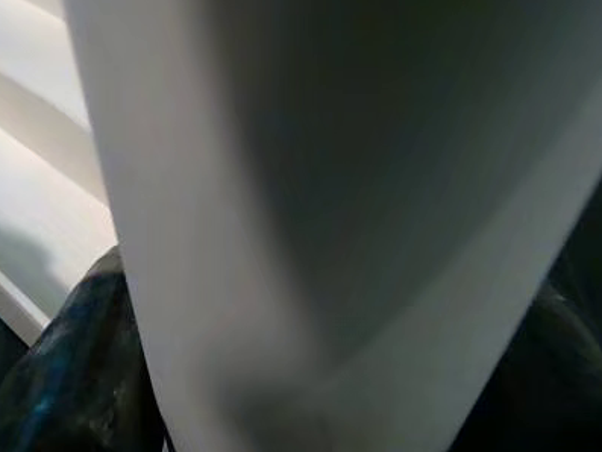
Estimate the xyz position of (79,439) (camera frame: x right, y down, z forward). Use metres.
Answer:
(-0.020, 0.019, 0.056)

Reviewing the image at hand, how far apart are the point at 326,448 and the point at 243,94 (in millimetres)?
33

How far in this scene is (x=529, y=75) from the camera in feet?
0.157

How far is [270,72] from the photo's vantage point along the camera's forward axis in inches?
1.81

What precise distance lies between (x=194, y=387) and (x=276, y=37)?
0.109ft

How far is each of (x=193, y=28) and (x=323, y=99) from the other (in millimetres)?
12

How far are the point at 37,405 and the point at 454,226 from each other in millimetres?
41

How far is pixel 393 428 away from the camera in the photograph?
0.190ft

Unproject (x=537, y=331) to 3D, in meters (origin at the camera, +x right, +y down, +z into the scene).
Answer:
(0.024, 0.010, 0.066)

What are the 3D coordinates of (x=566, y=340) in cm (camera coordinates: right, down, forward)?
(2.6, 1.1, 6.5)

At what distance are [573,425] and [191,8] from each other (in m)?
0.051

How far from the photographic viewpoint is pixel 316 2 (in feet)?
0.140

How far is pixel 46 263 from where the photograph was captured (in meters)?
0.161

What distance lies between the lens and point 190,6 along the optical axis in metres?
0.045

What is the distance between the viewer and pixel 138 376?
63mm

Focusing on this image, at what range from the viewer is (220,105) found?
0.049 meters

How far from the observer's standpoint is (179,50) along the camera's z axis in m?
0.048
